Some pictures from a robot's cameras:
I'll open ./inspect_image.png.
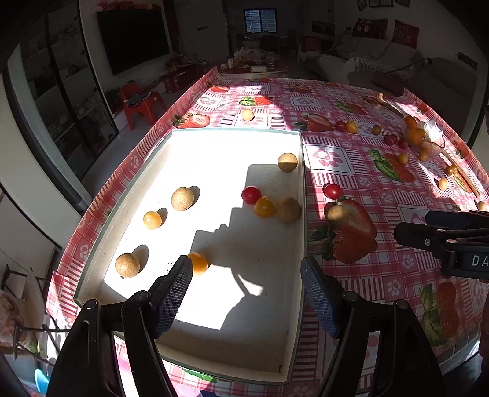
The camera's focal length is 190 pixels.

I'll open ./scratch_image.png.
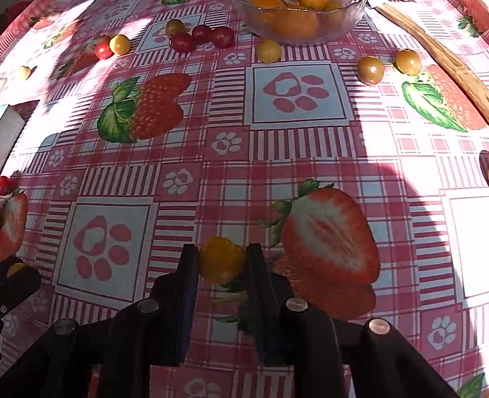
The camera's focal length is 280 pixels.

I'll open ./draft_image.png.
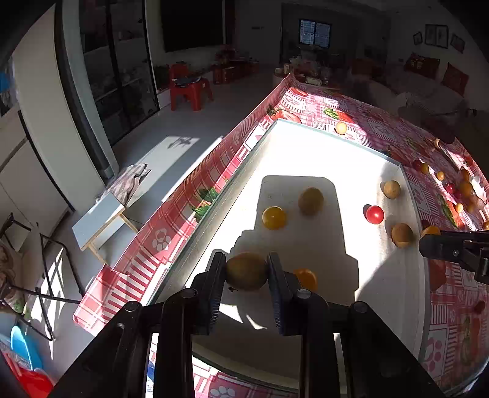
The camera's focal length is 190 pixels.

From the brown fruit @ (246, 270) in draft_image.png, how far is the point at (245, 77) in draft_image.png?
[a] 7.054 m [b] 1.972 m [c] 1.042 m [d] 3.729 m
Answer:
d
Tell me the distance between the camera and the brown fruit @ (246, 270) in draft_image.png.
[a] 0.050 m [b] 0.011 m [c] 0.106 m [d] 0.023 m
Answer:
c
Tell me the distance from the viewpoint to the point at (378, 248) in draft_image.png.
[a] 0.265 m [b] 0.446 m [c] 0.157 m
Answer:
c
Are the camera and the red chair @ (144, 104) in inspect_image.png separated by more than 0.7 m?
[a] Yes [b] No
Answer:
a
